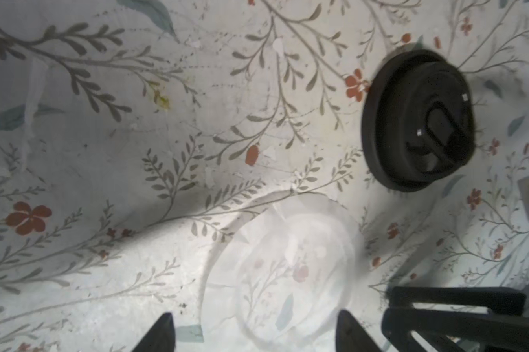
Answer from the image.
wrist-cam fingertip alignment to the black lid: 10.0 cm right and 4.3 cm up
